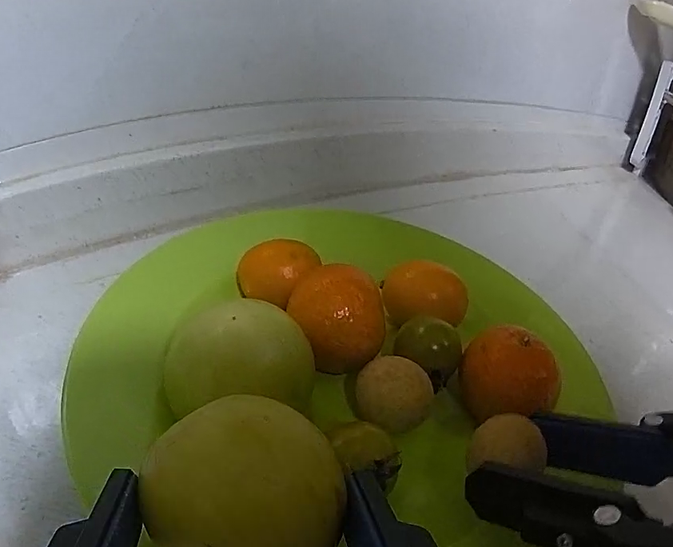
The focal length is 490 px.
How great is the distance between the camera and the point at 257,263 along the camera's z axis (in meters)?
0.20

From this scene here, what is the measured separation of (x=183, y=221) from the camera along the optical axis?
268 millimetres

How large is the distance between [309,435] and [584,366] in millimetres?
156

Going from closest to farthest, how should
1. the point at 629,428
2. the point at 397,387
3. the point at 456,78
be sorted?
the point at 629,428 → the point at 397,387 → the point at 456,78

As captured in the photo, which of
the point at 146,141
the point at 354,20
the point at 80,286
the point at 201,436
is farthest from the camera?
the point at 354,20

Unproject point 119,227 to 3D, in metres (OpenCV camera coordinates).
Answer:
(-0.115, -0.028, 0.245)

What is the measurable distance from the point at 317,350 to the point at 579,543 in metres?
0.11

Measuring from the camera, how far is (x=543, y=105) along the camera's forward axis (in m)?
0.43

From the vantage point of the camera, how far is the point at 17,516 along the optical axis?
121mm

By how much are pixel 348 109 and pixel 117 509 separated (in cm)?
27.8

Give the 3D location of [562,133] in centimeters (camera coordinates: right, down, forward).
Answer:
(23.4, -14.8, 45.4)

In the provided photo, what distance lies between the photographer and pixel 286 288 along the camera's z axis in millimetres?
195

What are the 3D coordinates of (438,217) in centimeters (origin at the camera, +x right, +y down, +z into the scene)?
(7.0, -3.9, 33.0)

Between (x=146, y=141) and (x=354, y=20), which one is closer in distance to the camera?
(x=146, y=141)

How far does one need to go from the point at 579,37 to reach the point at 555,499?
0.46 metres

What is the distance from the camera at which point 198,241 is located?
0.734ft

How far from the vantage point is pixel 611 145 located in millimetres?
535

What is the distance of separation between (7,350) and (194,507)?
0.475ft

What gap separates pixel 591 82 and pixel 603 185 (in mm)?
114

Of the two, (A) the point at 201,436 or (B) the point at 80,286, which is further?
(B) the point at 80,286

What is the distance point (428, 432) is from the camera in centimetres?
17.7

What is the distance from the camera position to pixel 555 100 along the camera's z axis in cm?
44.1

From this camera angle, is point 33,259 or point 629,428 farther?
point 33,259
